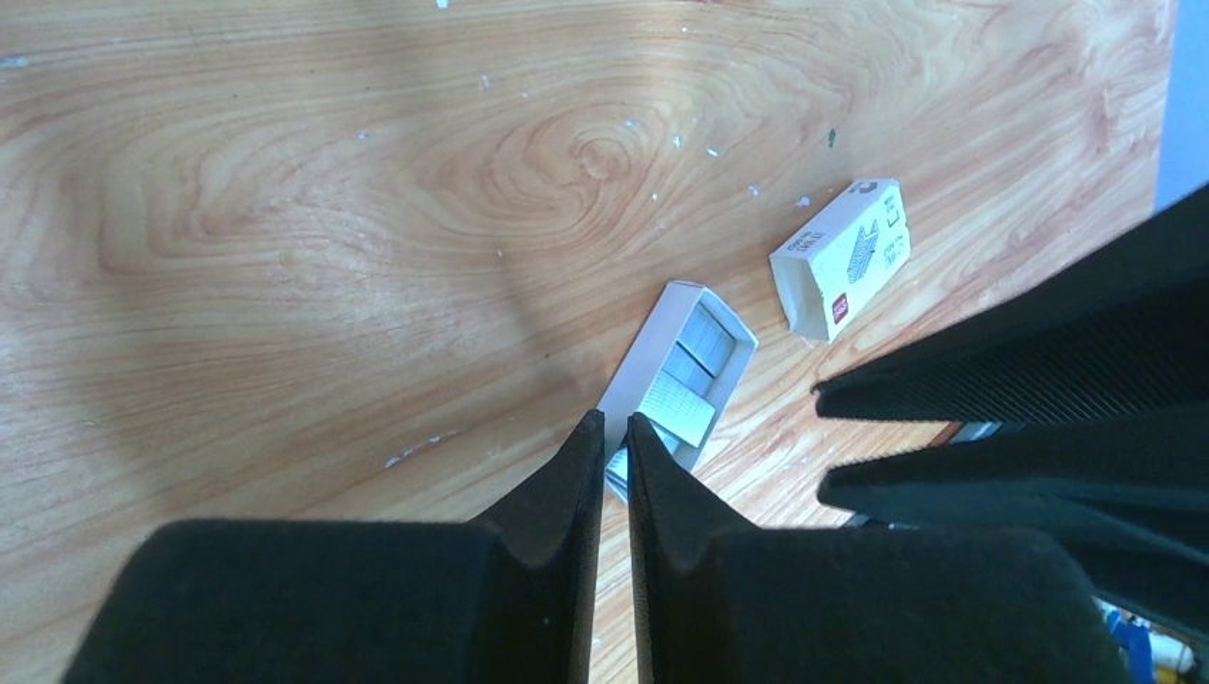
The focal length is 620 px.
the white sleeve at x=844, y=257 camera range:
193 mm
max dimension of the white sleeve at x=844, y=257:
58 mm
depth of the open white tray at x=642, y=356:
160 mm
